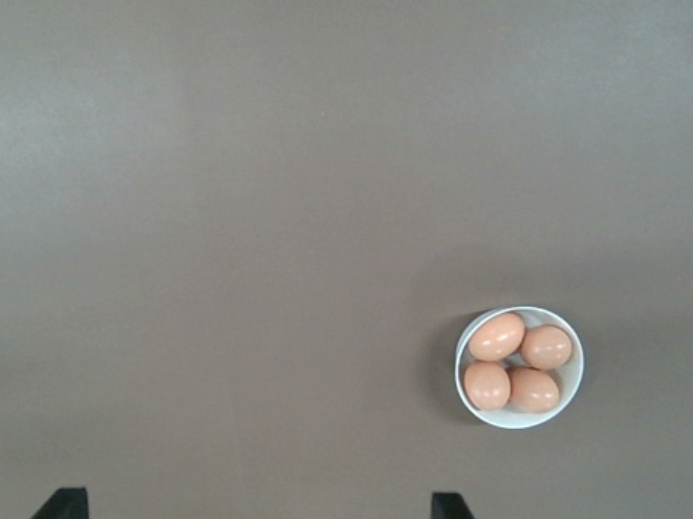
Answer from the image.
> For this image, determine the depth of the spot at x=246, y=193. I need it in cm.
The camera is 54.3 centimetres from the spot at x=246, y=193.
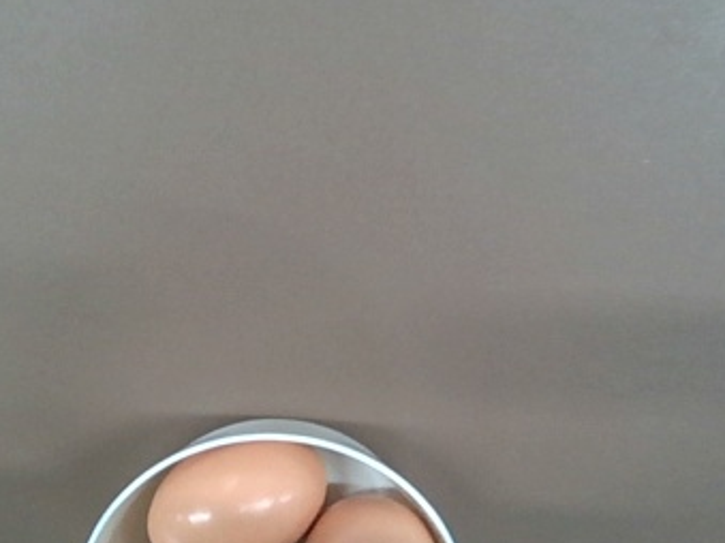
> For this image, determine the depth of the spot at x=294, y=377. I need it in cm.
The camera is 27.6 centimetres from the spot at x=294, y=377.
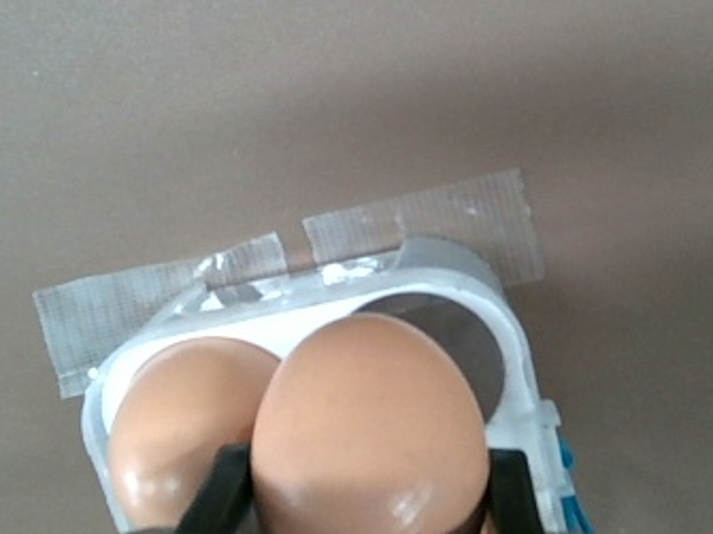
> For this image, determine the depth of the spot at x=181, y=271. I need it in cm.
The camera is 21.7 centimetres from the spot at x=181, y=271.
